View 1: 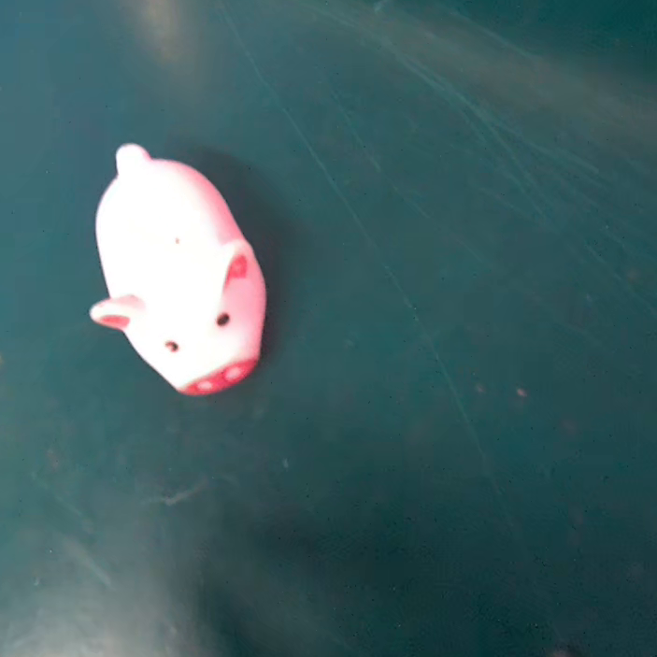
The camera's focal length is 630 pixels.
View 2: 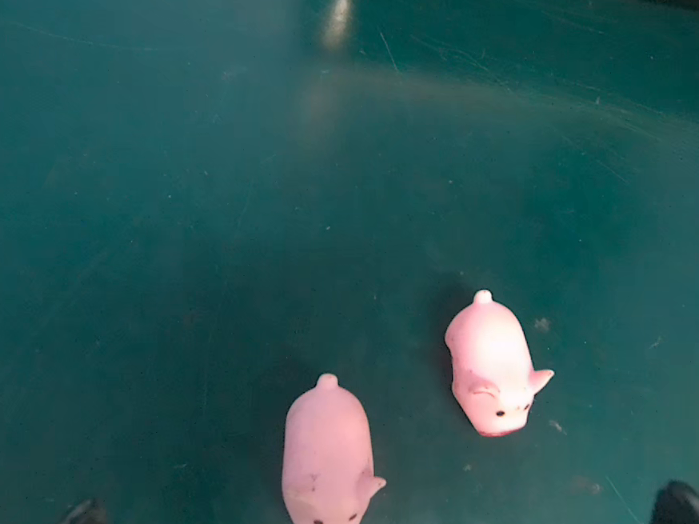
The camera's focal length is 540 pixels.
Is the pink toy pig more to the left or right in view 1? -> Left.
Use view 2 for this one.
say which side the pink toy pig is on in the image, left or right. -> Right.
